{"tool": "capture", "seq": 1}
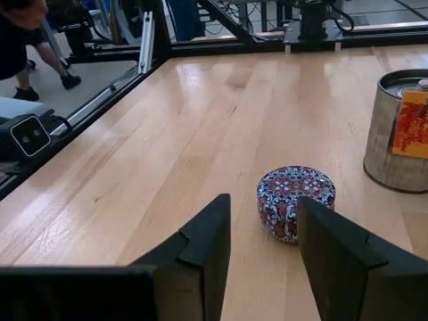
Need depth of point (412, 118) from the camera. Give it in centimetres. around 21.7 cm
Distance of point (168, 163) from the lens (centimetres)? around 35.7 cm
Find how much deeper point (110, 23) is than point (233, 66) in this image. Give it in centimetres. around 180.3 cm
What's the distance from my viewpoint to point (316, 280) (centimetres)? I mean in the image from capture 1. around 8.4 cm
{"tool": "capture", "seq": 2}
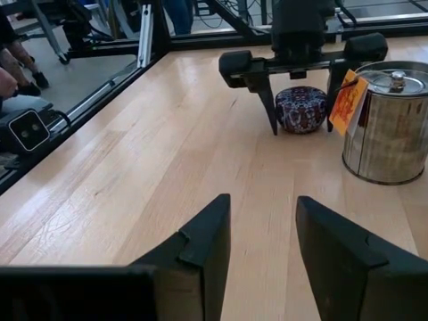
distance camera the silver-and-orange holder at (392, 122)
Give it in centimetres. around 22.2 cm
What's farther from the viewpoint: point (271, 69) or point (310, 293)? point (271, 69)
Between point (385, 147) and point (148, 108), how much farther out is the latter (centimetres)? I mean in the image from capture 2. around 24.2 cm
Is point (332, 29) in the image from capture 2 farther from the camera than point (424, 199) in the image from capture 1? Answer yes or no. yes
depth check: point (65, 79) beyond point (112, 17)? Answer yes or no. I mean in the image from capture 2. no
